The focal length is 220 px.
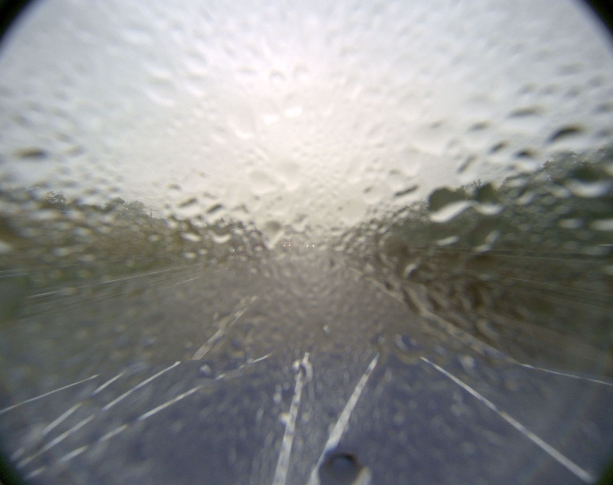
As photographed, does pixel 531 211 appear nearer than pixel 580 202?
No

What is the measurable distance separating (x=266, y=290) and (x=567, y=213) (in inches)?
1386

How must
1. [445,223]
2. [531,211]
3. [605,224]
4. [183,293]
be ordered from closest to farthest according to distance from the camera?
[183,293] < [605,224] < [531,211] < [445,223]

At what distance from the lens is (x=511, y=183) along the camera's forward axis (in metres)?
35.5

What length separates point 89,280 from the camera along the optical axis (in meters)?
11.8

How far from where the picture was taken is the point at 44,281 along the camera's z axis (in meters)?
10.1

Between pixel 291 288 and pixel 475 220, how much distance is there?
4302 centimetres

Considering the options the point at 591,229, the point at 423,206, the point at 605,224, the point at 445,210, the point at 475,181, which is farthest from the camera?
the point at 423,206

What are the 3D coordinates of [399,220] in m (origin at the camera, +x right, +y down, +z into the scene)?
(31.14, -8.18, 72.77)

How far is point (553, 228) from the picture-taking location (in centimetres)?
2675

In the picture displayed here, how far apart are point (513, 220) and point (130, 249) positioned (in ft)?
156

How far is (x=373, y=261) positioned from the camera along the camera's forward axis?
15.2 m

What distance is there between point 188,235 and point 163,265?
17.5 m

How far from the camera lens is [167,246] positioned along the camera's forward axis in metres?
23.8

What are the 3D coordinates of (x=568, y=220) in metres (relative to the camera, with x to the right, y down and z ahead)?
(30.57, -2.81, 25.23)

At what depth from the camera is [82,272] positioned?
12.8 meters

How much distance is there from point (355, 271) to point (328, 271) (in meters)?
1.73

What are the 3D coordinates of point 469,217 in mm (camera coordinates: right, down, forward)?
(29182, -4852, 38838)

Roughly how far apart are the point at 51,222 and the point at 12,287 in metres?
13.0

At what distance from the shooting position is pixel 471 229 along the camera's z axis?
124 feet

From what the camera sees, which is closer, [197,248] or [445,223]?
[197,248]

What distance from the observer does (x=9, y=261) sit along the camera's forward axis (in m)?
11.4

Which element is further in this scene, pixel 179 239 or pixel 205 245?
pixel 205 245
